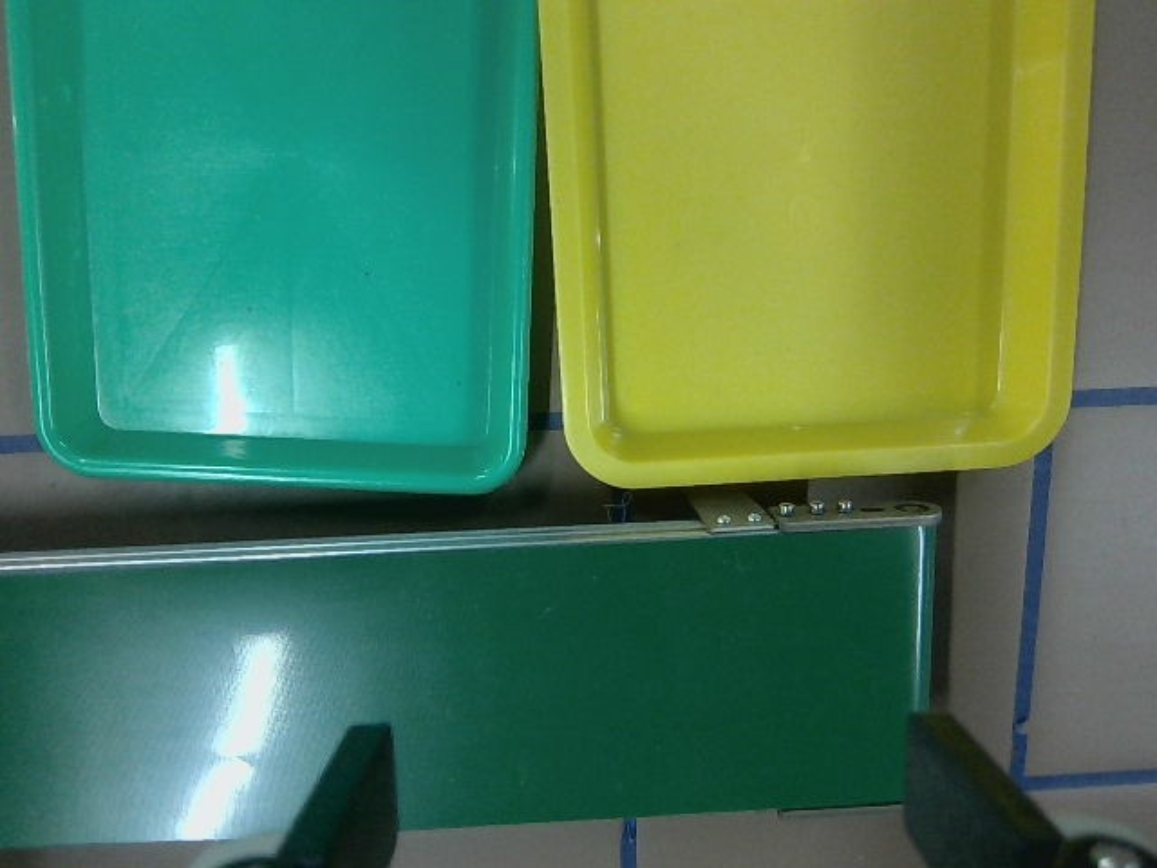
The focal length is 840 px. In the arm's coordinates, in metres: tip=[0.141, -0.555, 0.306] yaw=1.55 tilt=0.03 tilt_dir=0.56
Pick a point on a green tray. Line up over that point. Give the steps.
Green tray: at (279, 190)
Where the gripper would land: (597, 472)
Offset right in the picture: about -0.160 m
Offset up in the picture: about 0.148 m
Picture right, in the arm's axes = (cos(yaw), sin(yaw)) = (cos(1.55), sin(1.55)) = (0.021, 1.000)
Picture up, in the arm's axes = (-sin(yaw), cos(yaw)) = (-1.000, 0.021)
Move = offset right * picture right + offset up * picture up = -0.160 * (0.021, 1.000) + 0.148 * (-1.000, 0.021) = (-0.151, -0.157) m
New position = tip + move = (0.141, -0.555) + (-0.151, -0.157) = (-0.010, -0.712) m
Distance to move = sqrt((-0.151)^2 + (-0.157)^2) = 0.218 m
Lined up before moving (within 0.02 m)? 0.218 >= 0.02, so no
